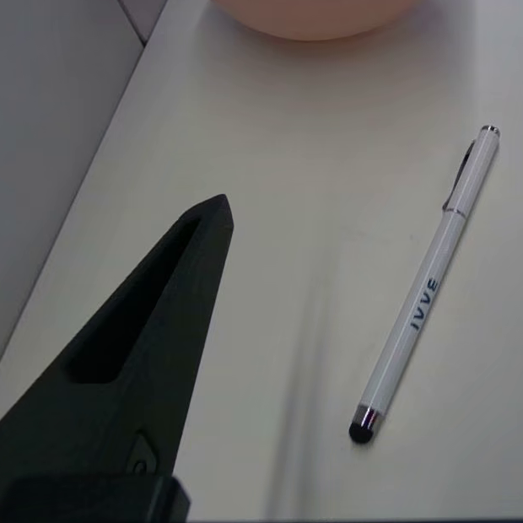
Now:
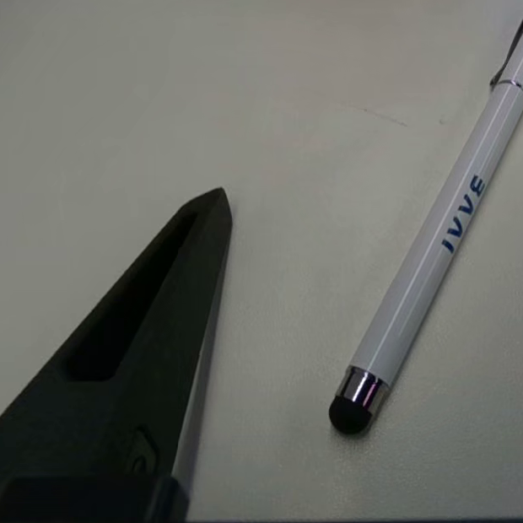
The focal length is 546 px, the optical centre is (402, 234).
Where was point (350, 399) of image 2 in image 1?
[360, 424]
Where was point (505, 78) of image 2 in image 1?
[450, 207]
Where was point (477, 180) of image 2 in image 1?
[431, 281]
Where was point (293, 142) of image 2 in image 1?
[317, 260]
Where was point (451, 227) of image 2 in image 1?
[416, 313]
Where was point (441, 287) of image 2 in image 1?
[414, 350]
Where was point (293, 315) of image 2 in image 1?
[324, 374]
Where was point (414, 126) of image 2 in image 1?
[394, 242]
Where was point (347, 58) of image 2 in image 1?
[348, 196]
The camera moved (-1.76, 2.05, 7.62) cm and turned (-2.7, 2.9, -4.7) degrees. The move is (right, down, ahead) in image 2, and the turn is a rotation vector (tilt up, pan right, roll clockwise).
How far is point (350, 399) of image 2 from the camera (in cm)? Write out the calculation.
Same point in image 1: (360, 424)
Lens distortion: small
Without the rotation = (360, 424) rotated by (2.7, -2.9, 4.7) degrees = (319, 391)
Parallax in x = 319 - 350 = -31 px
Pixels from centre = 319 - 402 = -83 px
Depth = (focal length * move right - pixels from centre * move ahead) / parallax = (546 * (-1.76) - (-83) * 7.62) / (-31) = (-960.96 - (-632.46)) / (-31) = -328.5 / (-31) = 10.6 cm
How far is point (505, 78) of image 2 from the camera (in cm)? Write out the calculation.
Same point in image 1: (450, 207)
Lens distortion: small
Without the rotation = (450, 207) rotated by (2.7, -2.9, 4.7) degrees = (425, 184)
Parallax in y = 184 - 78 = 106 px
Pixels from centre = 184 - 234 = -50 px
Depth = (focal length * move down - pixels from centre * move ahead) / parallax = (546 * 2.05 - (-50) * 7.62) / 106 = (1119.3 - (-381)) / 106 = 1500.3 / 106 = 14.2 cm
